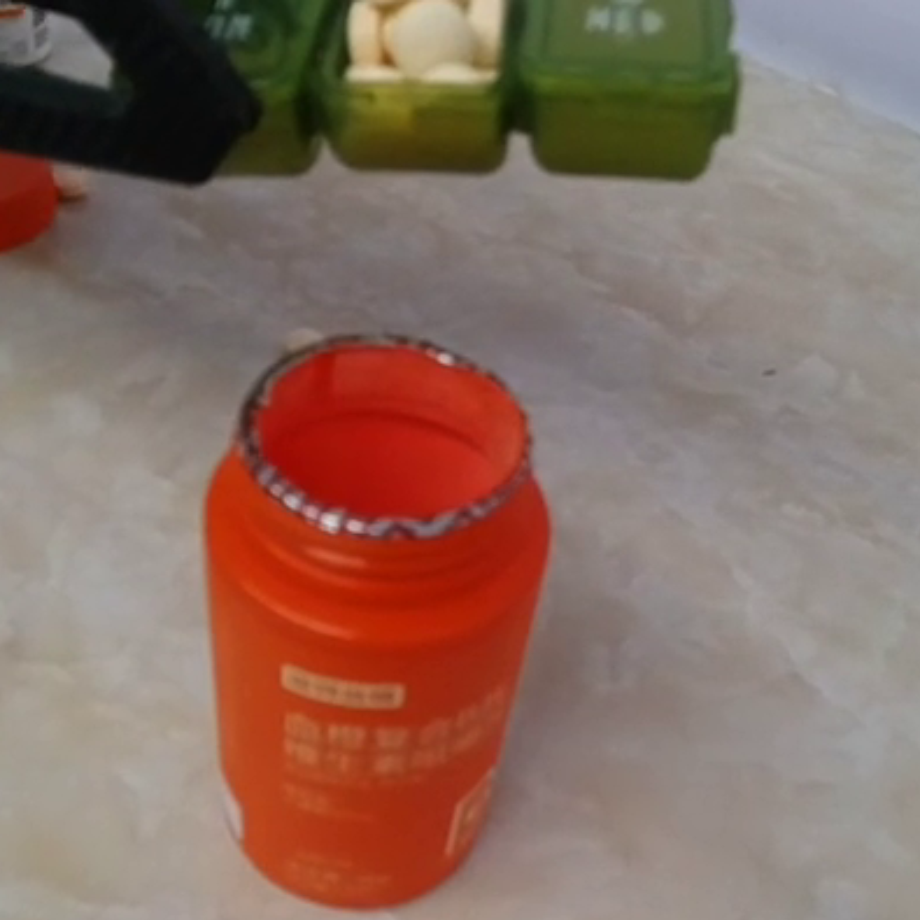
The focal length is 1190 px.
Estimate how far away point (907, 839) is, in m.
0.250
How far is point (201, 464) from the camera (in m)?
0.300
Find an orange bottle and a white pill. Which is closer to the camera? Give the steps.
Orange bottle: at (376, 476), depth ≈ 18.4 cm
White pill: at (427, 36), depth ≈ 15.7 cm
Compare the depths: 15.7 < 18.4
Closer: white pill
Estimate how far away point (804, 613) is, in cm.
29.1
